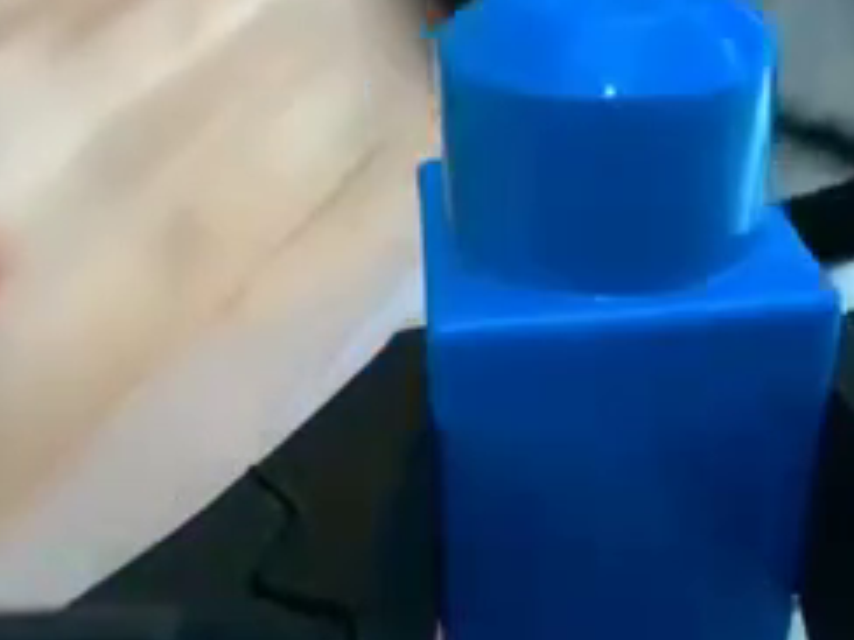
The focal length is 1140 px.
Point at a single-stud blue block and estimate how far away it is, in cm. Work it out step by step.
Position in the image: (635, 306)
Edge pixels: (429, 337), (838, 311)
Size in the image = √((838 − 429)² + (337 − 311)²) = 410 px
Actual size ≈ 2.9 cm
Distance from the camera = focal length × actual size / size in the image = 1140 × 2.9 / 410 = 8.1 cm
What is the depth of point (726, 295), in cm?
7.9
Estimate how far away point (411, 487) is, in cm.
7.9
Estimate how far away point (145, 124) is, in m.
0.453
